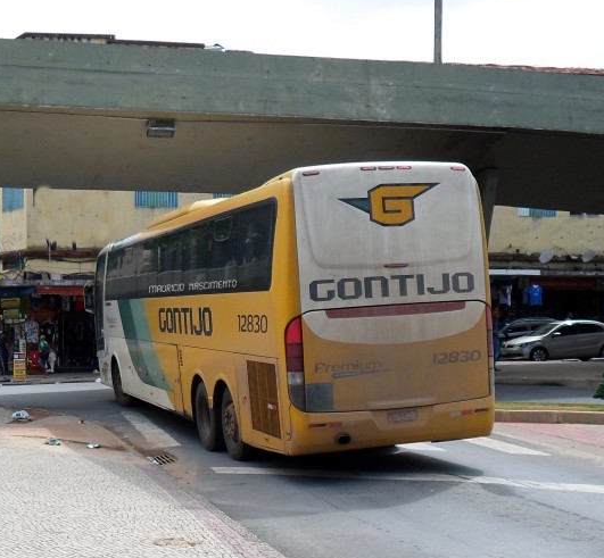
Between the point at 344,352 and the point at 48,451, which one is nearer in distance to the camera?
the point at 344,352

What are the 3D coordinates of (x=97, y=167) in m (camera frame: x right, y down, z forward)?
(-4.95, -2.70, 24.24)

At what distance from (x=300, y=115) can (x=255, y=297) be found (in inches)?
342

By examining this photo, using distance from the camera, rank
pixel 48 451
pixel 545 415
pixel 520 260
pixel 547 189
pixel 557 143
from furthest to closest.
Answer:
1. pixel 520 260
2. pixel 547 189
3. pixel 557 143
4. pixel 545 415
5. pixel 48 451

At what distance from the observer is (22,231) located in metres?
39.0

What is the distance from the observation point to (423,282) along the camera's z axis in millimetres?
11374

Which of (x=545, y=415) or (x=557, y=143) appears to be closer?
(x=545, y=415)

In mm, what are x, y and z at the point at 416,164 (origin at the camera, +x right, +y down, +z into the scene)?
(1322, -1322, 11520)

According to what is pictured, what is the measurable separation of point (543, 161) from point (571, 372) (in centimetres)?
697

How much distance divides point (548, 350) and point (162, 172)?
60.8 ft

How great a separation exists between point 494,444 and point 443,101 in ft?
28.1

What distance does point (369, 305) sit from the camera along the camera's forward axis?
11.2 meters

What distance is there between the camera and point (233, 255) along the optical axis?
12889 mm

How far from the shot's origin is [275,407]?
11443mm

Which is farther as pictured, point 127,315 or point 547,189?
point 547,189

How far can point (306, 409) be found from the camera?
1099cm

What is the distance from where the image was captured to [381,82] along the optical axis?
66.6 ft

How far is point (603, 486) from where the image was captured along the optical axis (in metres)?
11.1

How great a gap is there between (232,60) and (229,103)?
84 centimetres

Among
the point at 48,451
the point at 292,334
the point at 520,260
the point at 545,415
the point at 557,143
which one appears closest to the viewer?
the point at 292,334

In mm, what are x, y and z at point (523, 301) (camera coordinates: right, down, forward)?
(9743, 999, 44064)

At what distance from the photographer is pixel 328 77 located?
65.6 feet

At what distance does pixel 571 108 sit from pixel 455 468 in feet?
36.8
